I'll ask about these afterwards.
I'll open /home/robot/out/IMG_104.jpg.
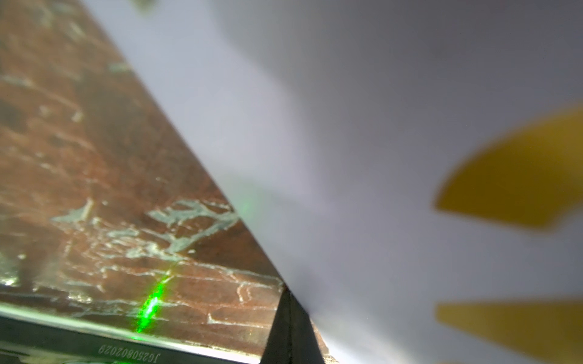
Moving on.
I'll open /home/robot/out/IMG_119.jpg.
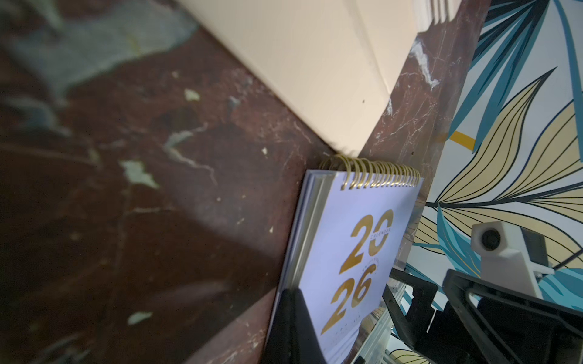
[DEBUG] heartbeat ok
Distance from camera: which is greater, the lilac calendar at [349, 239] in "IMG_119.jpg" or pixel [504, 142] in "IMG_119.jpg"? pixel [504, 142] in "IMG_119.jpg"
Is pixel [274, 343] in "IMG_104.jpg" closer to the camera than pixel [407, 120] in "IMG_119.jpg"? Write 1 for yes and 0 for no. 1
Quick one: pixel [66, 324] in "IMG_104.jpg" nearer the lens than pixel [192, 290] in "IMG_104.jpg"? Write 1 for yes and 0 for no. 0
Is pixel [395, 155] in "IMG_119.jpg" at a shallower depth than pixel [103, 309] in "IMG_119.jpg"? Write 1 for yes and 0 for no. 0
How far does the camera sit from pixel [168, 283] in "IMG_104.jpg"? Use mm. 91
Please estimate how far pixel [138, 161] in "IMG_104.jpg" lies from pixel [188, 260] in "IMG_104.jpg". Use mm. 44
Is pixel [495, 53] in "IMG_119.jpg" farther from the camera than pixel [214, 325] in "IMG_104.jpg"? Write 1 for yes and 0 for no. 1
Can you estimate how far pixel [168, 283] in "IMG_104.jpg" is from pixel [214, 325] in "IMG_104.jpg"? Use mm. 49
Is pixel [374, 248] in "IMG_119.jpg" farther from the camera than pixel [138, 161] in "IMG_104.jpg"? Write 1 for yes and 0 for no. 1
